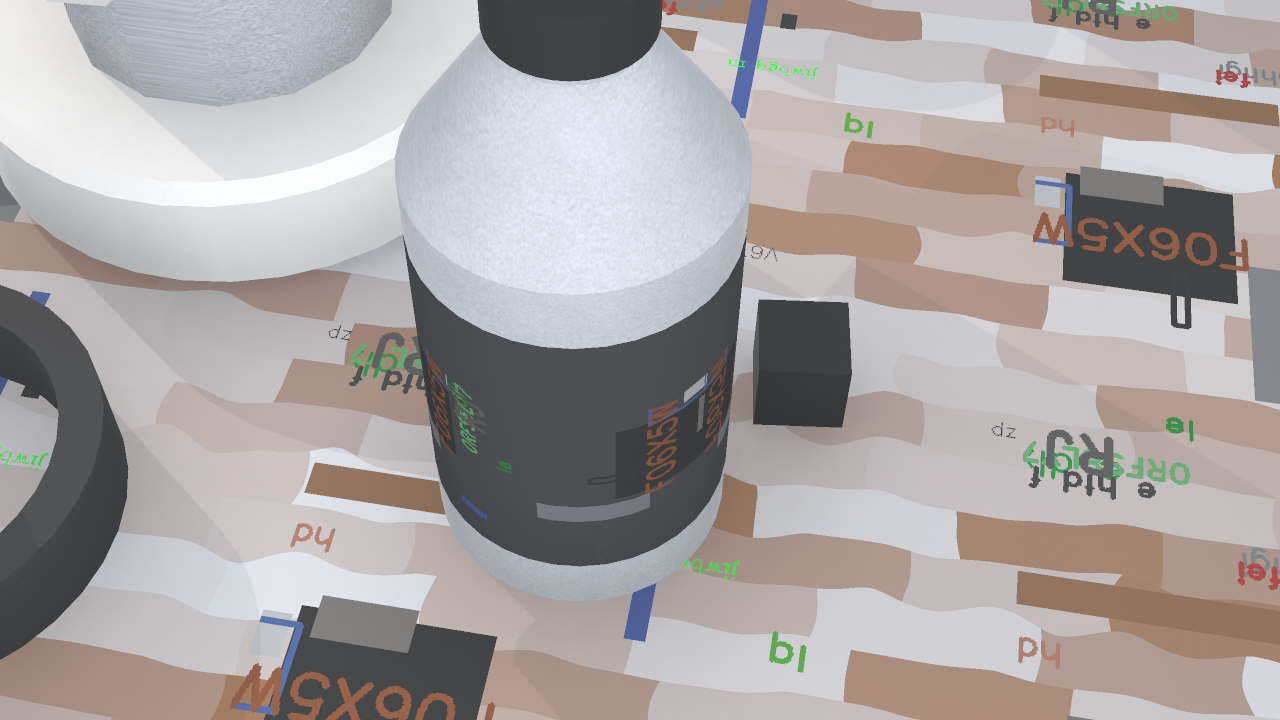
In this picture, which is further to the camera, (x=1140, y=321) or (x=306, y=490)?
(x=1140, y=321)

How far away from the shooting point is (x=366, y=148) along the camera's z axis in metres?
0.404

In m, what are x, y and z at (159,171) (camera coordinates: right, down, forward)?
(-0.112, -0.044, 0.398)

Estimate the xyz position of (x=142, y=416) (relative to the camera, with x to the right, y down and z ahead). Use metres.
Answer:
(-0.116, 0.013, 0.399)

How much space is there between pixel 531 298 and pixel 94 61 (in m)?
0.182

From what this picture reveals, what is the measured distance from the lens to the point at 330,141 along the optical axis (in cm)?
40.5

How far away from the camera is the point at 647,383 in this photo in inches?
12.31

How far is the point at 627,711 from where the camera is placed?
1.165ft

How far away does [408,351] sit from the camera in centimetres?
41.1

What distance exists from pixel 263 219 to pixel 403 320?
0.041 metres

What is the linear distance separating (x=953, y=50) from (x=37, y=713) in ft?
0.959

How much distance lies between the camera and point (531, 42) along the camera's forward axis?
267 mm

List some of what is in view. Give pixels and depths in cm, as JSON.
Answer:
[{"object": "cube", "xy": [801, 363], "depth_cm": 38.4}]

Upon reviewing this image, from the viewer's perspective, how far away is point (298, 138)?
0.405m

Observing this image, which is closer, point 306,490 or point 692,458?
point 692,458

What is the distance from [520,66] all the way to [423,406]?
0.475 feet

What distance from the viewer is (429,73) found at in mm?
419

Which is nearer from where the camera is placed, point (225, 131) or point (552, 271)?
point (552, 271)
